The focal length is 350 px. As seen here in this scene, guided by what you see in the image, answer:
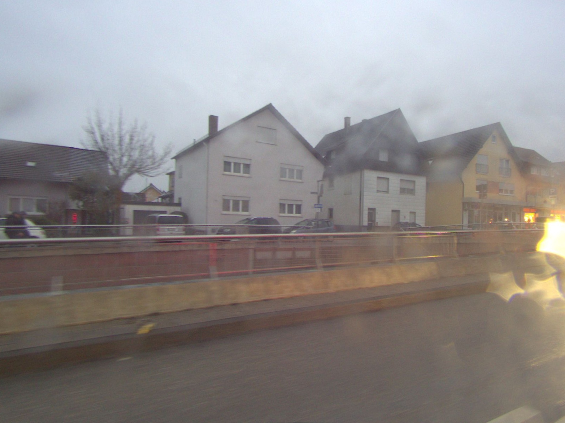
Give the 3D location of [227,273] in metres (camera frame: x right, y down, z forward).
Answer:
(-2.22, 2.40, 14.24)

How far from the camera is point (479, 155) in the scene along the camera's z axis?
3902 centimetres

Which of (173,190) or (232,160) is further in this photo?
(173,190)

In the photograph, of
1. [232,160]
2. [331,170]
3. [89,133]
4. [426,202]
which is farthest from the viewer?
[426,202]

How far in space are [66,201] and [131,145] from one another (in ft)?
69.6

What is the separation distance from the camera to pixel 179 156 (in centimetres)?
3181

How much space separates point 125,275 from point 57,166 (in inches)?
902

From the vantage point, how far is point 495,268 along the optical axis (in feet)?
28.1

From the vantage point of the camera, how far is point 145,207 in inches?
1077

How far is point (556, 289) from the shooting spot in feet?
23.0

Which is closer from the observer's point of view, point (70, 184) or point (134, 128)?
point (134, 128)

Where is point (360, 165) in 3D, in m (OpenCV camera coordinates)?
(7.59, -4.31, 33.68)

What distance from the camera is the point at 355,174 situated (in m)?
34.4

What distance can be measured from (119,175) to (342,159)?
1003 inches

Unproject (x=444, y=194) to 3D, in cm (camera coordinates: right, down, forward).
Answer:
(1879, -189, 3942)

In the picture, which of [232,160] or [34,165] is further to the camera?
[34,165]

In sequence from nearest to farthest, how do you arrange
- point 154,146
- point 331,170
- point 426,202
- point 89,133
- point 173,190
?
point 89,133 → point 154,146 → point 173,190 → point 331,170 → point 426,202

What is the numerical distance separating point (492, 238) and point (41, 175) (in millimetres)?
31672

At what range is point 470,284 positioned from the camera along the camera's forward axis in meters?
7.11

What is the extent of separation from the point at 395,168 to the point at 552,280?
93.5ft

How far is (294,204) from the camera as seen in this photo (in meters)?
29.1

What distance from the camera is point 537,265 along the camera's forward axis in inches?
360

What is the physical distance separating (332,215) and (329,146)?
7311mm
